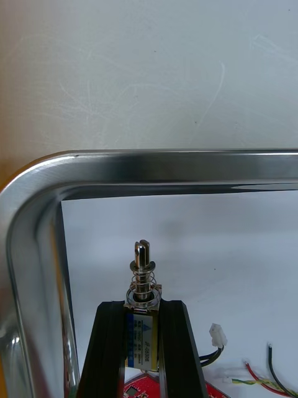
> Depth reading at the point at x=90, y=14? Round it. Spell it out.
ten centimetres
> Give the depth of the point at x=60, y=334 relative to the camera. Round it. Spell it out.
thirteen centimetres
> Measure the point at x=244, y=80 to the metal tray at x=155, y=166, straight line. Round it. Spell it out.
seven centimetres
> Which is farther out, the point at x=123, y=111 or the metal tray at x=155, y=166?
the point at x=123, y=111
> Tell me how far into the scene the point at x=131, y=91 sits, measured from the camera. Round it. Spell it out.
eleven centimetres
> What distance is the point at x=244, y=80 from the camera at? Round it. Spell it out.
twelve centimetres
> How far away does the point at x=32, y=128 sit from the point where this was shot? Round it. Spell it out.
eleven centimetres
> Camera-to-point at x=130, y=66 range? Round it. Spell it out.
eleven centimetres
